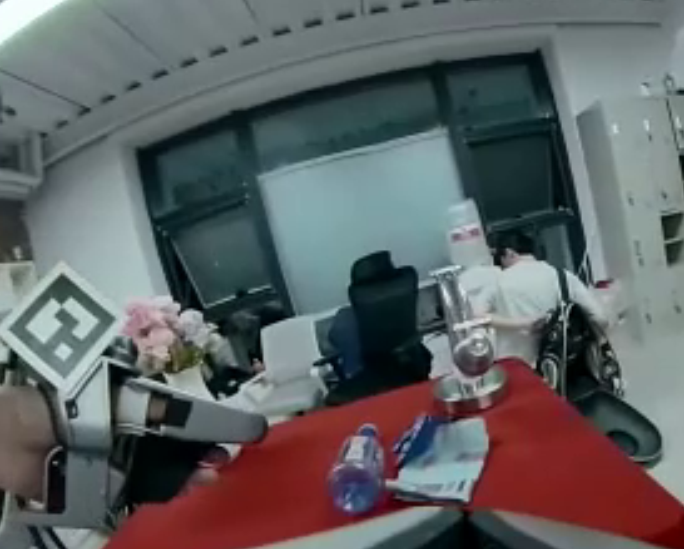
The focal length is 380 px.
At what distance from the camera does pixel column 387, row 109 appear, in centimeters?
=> 314.7 cm
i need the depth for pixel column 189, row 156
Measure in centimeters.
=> 335.4 cm
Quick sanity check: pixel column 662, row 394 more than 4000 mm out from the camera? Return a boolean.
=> False
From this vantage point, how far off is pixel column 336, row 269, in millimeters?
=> 3242 mm
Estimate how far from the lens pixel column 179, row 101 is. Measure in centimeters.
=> 289.6 cm
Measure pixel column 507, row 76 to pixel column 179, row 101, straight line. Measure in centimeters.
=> 266.3 cm
